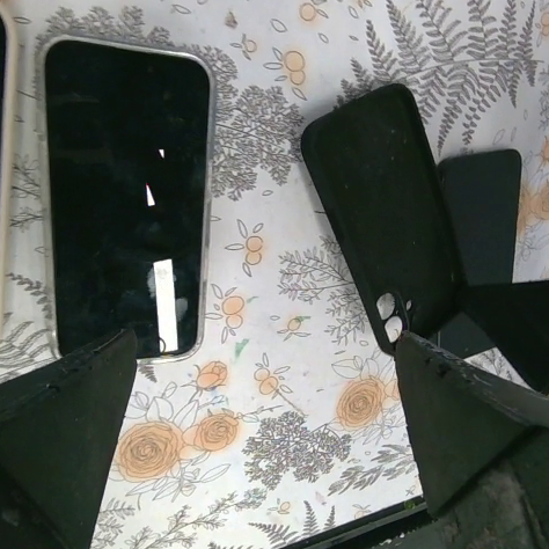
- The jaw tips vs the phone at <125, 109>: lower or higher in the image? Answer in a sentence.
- The jaw tips are lower in the image.
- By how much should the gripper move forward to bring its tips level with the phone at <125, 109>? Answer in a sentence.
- Depth-wise, along the approach, the phone at <125, 109> lies in front of the fingers by 10.1 cm.
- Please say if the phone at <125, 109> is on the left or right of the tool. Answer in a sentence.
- In the photo, the phone at <125, 109> is found to the left of the gripper.
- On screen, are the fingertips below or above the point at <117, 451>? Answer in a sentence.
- The fingertips appear above the point at <117, 451> in the picture.
